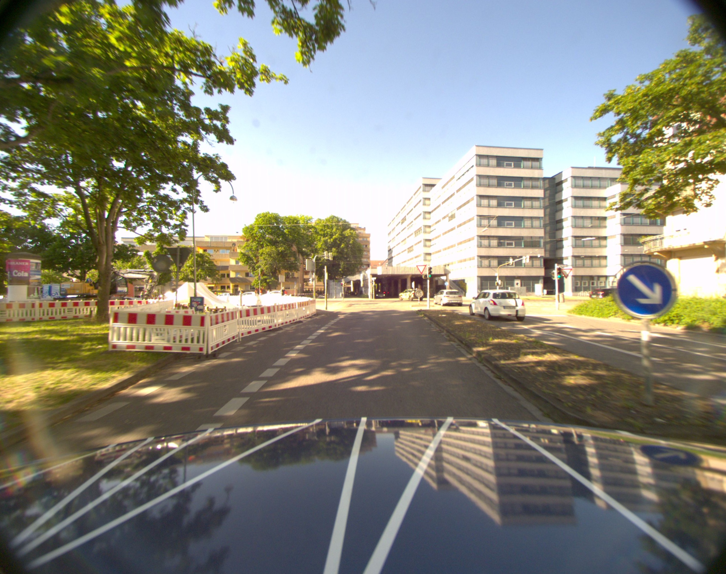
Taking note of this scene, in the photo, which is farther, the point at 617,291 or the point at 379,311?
the point at 379,311

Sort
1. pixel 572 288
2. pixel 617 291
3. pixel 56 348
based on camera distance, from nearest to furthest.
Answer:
pixel 617 291, pixel 56 348, pixel 572 288

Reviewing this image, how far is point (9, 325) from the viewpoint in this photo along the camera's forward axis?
11946 millimetres

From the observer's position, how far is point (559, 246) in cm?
5108

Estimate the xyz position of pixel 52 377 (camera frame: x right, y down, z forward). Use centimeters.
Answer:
(-590, 164, 482)

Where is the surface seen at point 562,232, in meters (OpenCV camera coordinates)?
(39.08, -11.27, 50.35)

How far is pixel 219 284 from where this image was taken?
58.2 m

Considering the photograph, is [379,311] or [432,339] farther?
[379,311]

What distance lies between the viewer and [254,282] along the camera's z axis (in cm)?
5010

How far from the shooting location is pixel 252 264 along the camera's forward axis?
50.8m

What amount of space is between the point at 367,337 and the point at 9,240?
4423 cm

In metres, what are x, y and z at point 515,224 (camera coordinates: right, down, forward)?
(28.65, -12.43, 48.31)

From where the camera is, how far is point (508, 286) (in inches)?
1893

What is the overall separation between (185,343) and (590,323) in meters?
17.3

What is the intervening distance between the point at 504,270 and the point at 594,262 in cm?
1800

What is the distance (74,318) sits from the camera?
44.4 ft

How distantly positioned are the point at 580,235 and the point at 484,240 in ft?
61.7

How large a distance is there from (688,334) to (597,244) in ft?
172

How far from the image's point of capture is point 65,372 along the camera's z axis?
5.06 metres

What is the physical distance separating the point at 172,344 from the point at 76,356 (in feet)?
6.41

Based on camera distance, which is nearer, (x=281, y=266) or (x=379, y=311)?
(x=379, y=311)

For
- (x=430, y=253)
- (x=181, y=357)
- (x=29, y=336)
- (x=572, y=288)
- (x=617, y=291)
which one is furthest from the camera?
(x=430, y=253)

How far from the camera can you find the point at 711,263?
54.1ft
